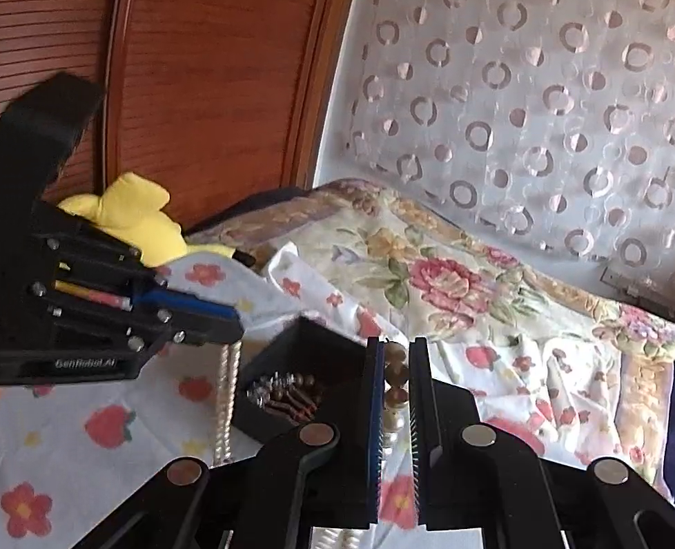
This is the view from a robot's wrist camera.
Which is at a greater distance from the camera, point (634, 311) or point (398, 176)?
Options: point (398, 176) | point (634, 311)
=> point (398, 176)
Camera-to-point (329, 272) range?
Options: 237 cm | 112 cm
=> 112 cm
How far back from the lens is point (117, 350)?
Options: 9 cm | 16 cm | 6 cm
=> 16 cm
Tell me if point (214, 216) is beyond 200 cm from the camera.
Options: No | Yes
=> No
Point (214, 216) and point (356, 261): distance?
Options: 100 cm | 21 cm | 46 cm
=> 46 cm
What's the distance between point (634, 311) and point (398, 176)?
Options: 72 cm | 147 cm
=> 147 cm
Work out how far point (356, 261) is from the camera's viewpoint.
Options: 216 cm | 120 cm
=> 120 cm
